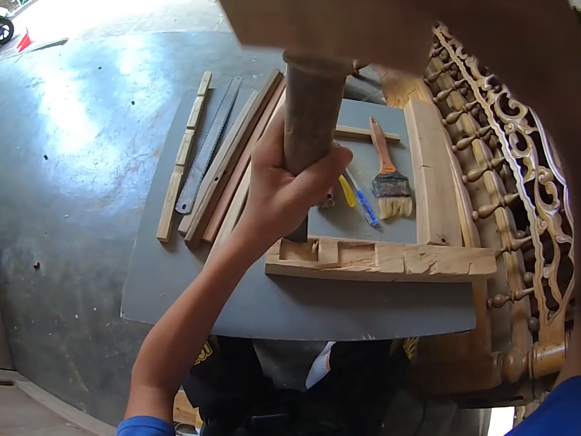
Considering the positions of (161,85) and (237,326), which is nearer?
(237,326)

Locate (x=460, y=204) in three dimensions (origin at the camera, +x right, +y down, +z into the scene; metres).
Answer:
(0.427, -0.031, 0.637)

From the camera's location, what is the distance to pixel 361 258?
0.324m

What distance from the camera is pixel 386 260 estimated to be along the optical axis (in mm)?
319

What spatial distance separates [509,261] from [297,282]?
0.585 metres

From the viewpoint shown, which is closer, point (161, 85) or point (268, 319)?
point (268, 319)

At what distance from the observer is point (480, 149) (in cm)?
71.5

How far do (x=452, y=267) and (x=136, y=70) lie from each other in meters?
1.607

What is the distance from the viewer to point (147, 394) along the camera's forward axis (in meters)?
0.217

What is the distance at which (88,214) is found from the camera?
0.833 metres

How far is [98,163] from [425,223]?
1.108 metres

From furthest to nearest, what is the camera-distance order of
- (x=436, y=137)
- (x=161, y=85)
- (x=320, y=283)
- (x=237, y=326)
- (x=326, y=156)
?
1. (x=161, y=85)
2. (x=436, y=137)
3. (x=320, y=283)
4. (x=237, y=326)
5. (x=326, y=156)

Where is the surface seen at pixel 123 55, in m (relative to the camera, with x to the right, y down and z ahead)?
(-1.024, -1.025, 1.392)

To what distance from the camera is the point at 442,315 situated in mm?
331

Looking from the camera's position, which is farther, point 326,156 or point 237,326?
point 237,326

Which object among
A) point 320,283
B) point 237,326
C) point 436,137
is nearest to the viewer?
point 237,326

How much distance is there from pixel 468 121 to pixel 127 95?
1413mm

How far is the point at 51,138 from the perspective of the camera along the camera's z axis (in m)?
0.952

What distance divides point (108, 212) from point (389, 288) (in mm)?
898

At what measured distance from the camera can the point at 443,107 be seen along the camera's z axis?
0.826 meters

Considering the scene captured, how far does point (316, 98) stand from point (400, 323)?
0.289 meters

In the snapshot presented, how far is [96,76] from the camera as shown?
1228 mm

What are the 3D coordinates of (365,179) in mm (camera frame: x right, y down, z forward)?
(110, -55, 413)
